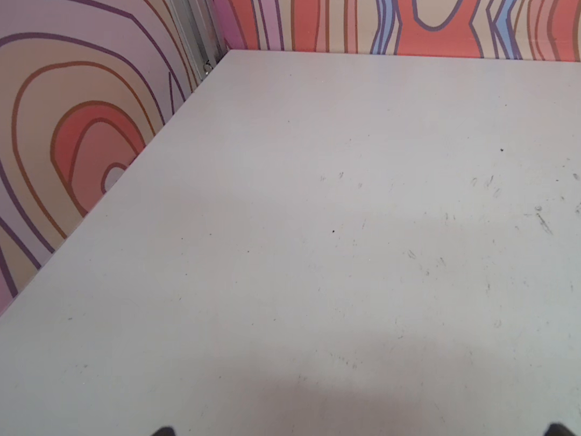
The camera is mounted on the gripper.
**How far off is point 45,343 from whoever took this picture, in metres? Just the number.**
0.221

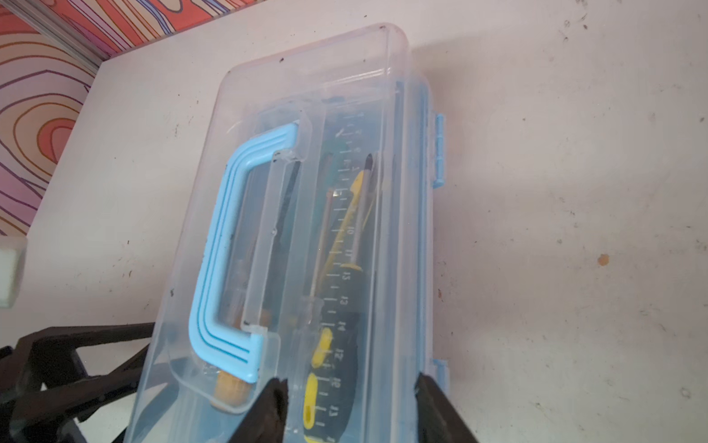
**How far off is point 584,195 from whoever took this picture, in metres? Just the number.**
0.228

